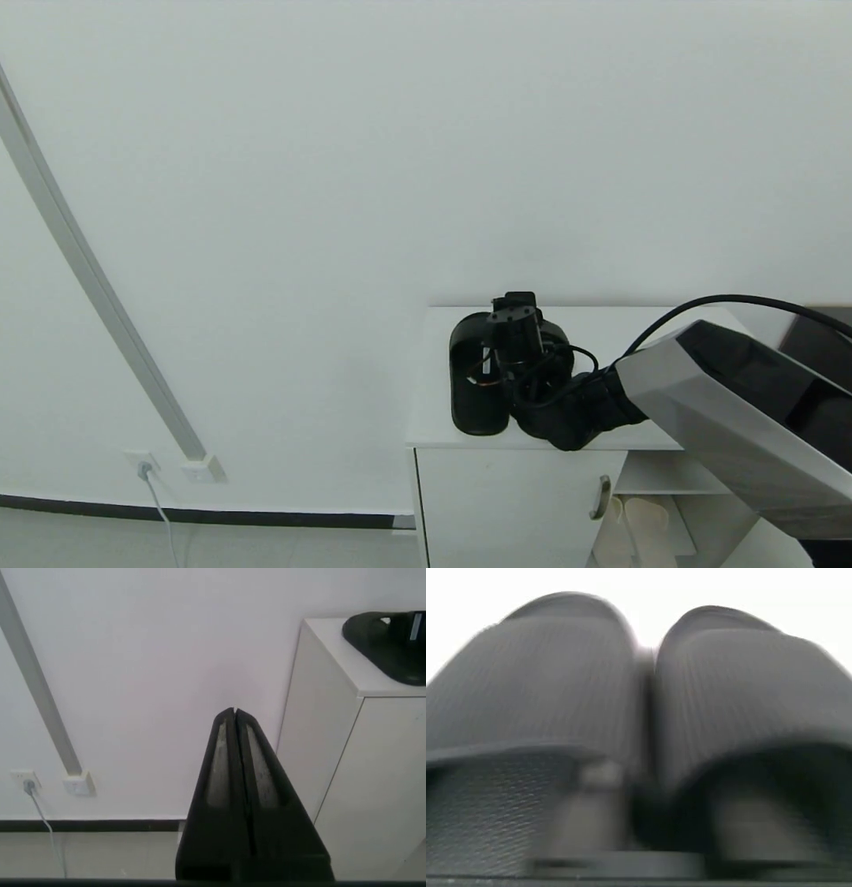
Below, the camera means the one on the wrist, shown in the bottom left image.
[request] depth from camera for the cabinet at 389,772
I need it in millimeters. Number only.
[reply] 372
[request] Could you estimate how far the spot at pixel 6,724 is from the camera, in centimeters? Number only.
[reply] 58.1
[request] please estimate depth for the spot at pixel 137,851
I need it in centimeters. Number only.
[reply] 78.2
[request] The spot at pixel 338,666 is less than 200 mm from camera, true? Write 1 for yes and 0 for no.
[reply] 0
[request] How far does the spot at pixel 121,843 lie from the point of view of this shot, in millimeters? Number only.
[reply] 796
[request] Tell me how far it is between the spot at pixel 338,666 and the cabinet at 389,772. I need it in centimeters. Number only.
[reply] 15.9
